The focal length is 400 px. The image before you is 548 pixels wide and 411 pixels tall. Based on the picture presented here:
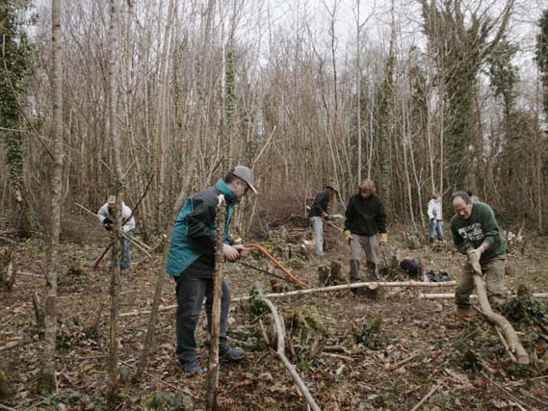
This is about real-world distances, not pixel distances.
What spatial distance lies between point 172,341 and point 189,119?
9449 millimetres

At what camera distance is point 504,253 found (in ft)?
17.2

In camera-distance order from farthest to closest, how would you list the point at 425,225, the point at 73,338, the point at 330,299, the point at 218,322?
the point at 425,225 > the point at 330,299 > the point at 73,338 > the point at 218,322

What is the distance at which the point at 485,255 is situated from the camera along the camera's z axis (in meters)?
5.25

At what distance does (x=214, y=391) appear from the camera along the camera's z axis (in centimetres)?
281

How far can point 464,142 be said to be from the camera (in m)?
18.8

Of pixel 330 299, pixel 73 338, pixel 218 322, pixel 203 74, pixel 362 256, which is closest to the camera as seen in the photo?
pixel 218 322

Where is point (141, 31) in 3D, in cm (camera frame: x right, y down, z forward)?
(-370, -486, 1118)

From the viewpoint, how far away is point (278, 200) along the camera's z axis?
15.3 metres

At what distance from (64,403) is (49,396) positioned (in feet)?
0.44

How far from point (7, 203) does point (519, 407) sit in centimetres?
2015

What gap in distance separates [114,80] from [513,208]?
66.0ft

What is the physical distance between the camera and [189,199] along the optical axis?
3.76m

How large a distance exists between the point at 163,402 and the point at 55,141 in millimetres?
2102

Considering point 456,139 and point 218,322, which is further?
point 456,139

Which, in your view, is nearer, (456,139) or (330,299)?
(330,299)

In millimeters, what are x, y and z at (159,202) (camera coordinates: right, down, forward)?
(-3295, -83, 11550)

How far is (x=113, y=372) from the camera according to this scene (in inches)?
122

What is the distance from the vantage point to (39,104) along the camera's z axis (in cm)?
1484

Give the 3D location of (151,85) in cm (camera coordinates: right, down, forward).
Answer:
(-375, -370, 1234)

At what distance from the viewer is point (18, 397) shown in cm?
321

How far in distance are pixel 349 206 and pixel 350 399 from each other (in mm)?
4135

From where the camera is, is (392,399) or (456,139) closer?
(392,399)
